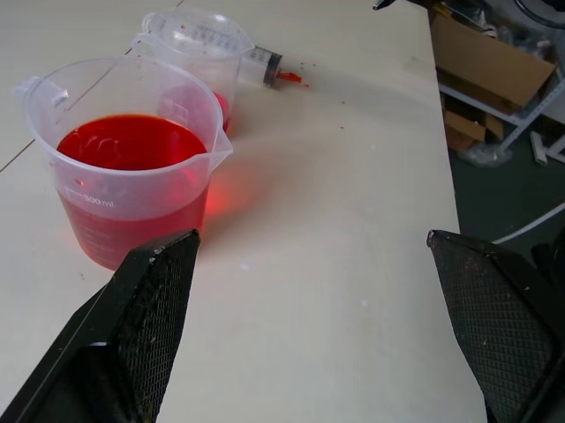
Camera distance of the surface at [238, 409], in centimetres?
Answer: 20.0
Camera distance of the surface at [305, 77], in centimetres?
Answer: 42.8
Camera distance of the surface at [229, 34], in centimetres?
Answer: 29.5
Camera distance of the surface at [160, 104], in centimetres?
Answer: 22.4
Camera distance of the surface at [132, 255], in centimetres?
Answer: 7.5
